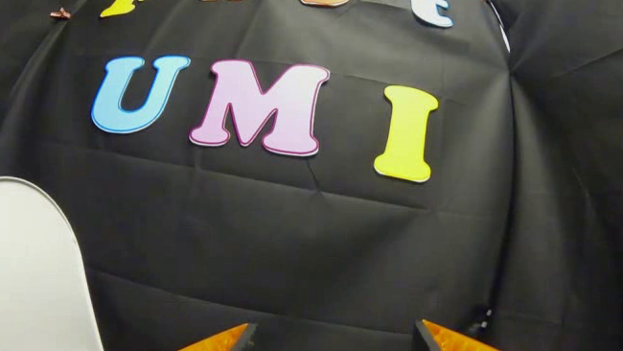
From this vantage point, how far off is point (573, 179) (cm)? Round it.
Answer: 60 cm
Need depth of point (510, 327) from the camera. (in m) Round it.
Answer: 0.62 m
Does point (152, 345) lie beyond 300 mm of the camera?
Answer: yes
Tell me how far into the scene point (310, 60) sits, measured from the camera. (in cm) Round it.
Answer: 85 cm
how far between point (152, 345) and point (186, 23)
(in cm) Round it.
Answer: 115 cm
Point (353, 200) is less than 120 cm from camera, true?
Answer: yes
